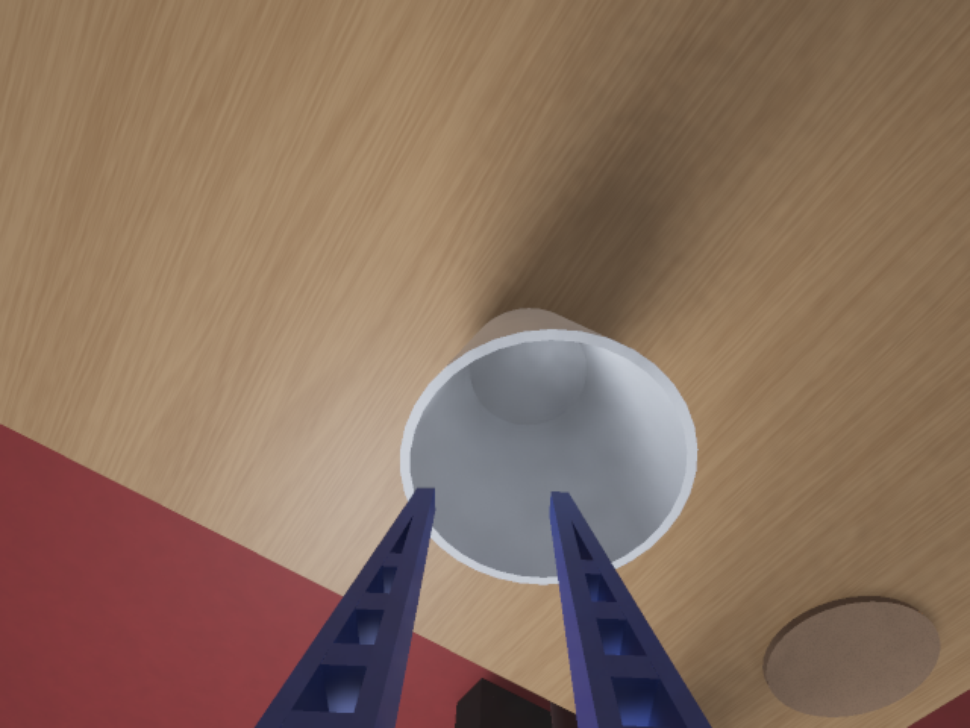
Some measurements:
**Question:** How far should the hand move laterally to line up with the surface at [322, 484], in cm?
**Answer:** It's 9.6 cm to the left.

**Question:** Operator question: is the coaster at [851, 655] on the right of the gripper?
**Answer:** yes

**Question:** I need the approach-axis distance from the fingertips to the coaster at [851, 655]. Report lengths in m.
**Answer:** Roughly 0.102 m.

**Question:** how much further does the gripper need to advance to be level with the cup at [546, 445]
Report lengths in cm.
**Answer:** The cup at [546, 445]: 8.9 cm.

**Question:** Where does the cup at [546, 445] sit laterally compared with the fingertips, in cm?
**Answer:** Just about 2.4 cm to the right.

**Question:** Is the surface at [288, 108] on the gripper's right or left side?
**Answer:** Going by the photo, left.

